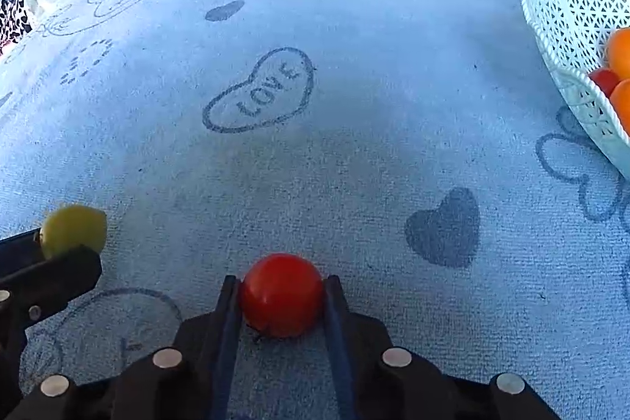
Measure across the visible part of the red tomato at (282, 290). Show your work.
True size ≈ 2.7 cm
Edge pixels: (276, 336), (288, 254)
Size in the image = sqrt((288 - 276)^2 + (336 - 254)^2) = 83 px
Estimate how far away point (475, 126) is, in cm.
16.2
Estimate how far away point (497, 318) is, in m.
0.109
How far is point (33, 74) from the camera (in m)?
0.300
